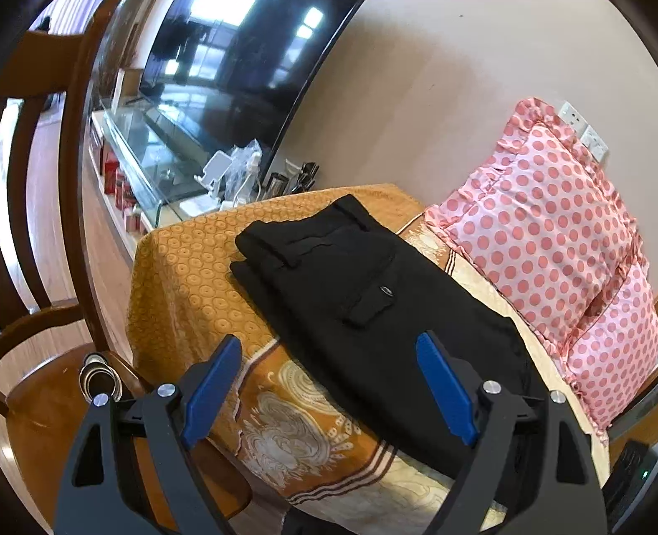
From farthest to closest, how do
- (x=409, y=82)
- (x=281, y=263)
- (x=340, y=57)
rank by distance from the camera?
(x=340, y=57) → (x=409, y=82) → (x=281, y=263)

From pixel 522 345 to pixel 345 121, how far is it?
27.76 inches

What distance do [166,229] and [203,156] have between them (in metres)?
0.773

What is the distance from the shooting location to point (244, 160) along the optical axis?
0.603 m

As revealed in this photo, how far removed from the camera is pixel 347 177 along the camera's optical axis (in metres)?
0.724

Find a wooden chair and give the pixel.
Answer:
(43, 254)

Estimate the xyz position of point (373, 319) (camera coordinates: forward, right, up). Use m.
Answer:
(0.185, 0.033, -0.038)

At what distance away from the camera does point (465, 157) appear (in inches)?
21.25

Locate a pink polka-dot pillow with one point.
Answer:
[552, 229]

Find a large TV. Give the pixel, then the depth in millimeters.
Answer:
[247,66], 570 millimeters

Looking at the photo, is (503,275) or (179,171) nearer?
(503,275)

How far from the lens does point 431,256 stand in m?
0.401

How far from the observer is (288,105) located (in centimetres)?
55.8

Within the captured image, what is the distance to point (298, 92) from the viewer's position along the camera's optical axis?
1.746 feet

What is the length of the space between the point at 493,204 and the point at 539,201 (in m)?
0.114

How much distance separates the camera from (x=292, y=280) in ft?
0.559

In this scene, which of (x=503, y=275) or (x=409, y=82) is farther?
(x=409, y=82)

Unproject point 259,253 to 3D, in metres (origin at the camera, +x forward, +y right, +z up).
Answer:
(0.179, -0.050, 0.010)

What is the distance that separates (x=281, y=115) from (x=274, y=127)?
0.122 feet

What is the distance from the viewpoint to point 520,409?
0.054m
